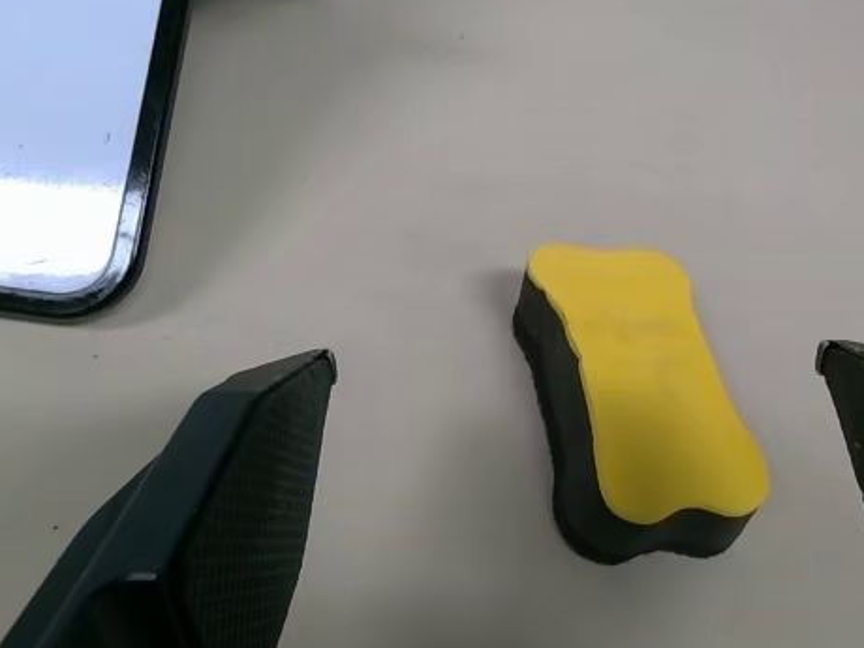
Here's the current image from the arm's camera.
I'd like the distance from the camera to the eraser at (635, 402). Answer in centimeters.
13.7 cm
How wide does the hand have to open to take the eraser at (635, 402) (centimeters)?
3.6 cm
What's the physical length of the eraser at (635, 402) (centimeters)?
6.6 cm
